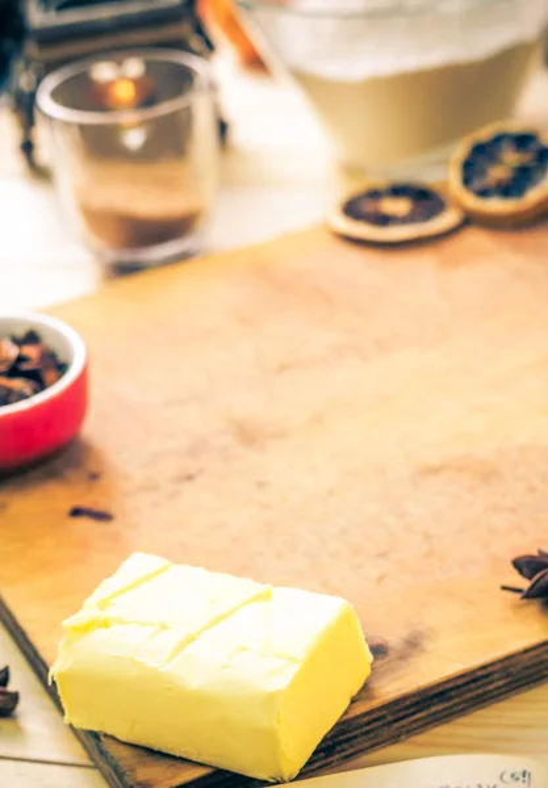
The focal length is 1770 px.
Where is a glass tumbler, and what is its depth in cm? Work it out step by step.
Position in the image: (134, 151)
Edges: (118, 54), (150, 264)
Span in the image = sqrt((150 - 118)**2 + (264 - 54)**2) = 212 px
Physical span ~ 9.5 cm
Depth = focal length * physical span / span in the image = 1770 * 9.5 / 212 = 79.3 cm
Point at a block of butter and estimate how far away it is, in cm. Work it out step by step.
Position in the image: (209, 666)
Edges: (59, 648), (362, 684)
Span in the image = sqrt((362 - 59)**2 + (684 - 648)**2) = 305 px
Physical span ~ 9.7 cm
Depth = focal length * physical span / span in the image = 1770 * 9.7 / 305 = 56.3 cm
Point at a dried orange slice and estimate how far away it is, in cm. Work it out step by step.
Position in the image: (396, 213)
Edges: (329, 217), (460, 210)
Span in the image = sqrt((460 - 329)**2 + (217 - 210)**2) = 131 px
Physical span ~ 6.0 cm
Depth = focal length * physical span / span in the image = 1770 * 6.0 / 131 = 81.1 cm
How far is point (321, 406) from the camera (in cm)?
69.4
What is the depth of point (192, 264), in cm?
79.2
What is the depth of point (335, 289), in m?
0.767
